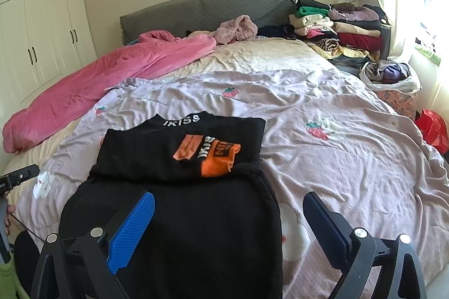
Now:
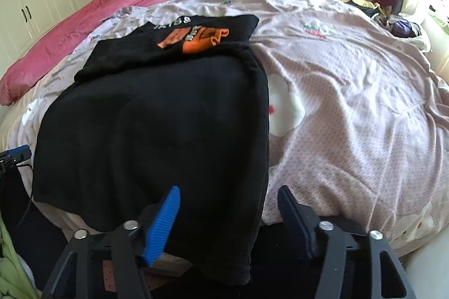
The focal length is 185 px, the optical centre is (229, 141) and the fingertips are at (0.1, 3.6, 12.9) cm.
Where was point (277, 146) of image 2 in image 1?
[288, 268]
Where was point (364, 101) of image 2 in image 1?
[359, 215]
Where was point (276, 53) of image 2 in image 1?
[286, 179]
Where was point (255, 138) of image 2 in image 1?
[273, 271]
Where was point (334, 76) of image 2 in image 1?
[336, 196]
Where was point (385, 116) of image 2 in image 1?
[376, 222]
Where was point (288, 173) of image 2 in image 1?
[296, 287]
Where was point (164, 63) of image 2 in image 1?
[184, 185]
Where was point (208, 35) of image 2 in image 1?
[223, 153]
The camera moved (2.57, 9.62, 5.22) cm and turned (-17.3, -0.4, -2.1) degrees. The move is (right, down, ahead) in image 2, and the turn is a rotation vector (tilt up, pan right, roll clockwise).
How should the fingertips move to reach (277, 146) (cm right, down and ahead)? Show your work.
Match in image 1: (288, 268)
Lens distortion: too large to triangulate
Depth by eye ~ 16.4 cm
Right of the camera ~ 4.4 cm
Down from the camera ~ 0.4 cm
Offset = (right, down, depth) - fingertips = (4.4, 0.4, 16.4) - (0.1, 3.6, 12.9) = (4.3, -3.2, 3.5) cm
Would the fingertips close on that exact spot? no
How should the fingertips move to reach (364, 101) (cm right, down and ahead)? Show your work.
Match in image 1: (359, 215)
Lens distortion: too large to triangulate
Depth by eye ~ 17.6 cm
Right of the camera ~ 16.4 cm
Down from the camera ~ -4.9 cm
Offset = (right, down, depth) - fingertips = (16.4, -4.9, 17.6) - (0.1, 3.6, 12.9) = (16.3, -8.5, 4.7) cm
Would the fingertips close on that exact spot? no
